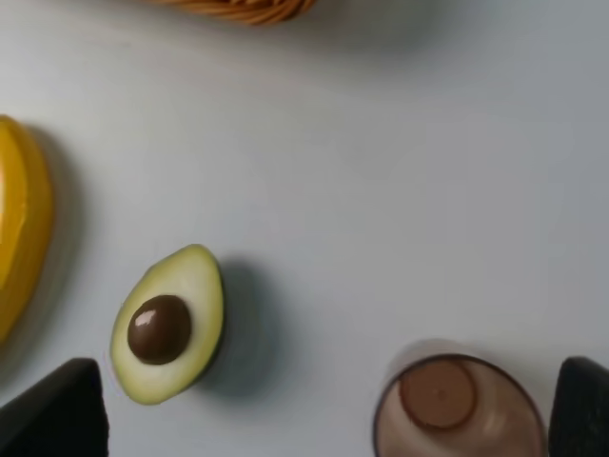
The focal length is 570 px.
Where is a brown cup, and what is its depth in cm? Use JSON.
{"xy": [449, 404], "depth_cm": 23.6}
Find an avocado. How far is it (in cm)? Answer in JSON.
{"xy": [169, 319], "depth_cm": 30.2}
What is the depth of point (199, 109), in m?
0.368
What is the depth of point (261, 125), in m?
0.361
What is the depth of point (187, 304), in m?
0.315
